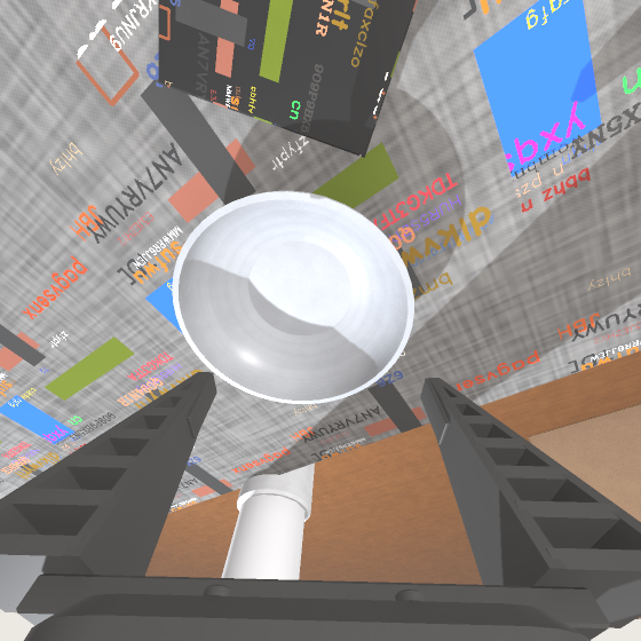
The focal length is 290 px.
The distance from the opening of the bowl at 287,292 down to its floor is 3.9 cm.
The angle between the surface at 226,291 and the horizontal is 35 degrees.
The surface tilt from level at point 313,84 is 0 degrees.
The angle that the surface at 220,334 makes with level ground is 53 degrees.
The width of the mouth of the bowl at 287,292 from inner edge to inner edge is 13.8 cm.
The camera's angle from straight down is 32 degrees.
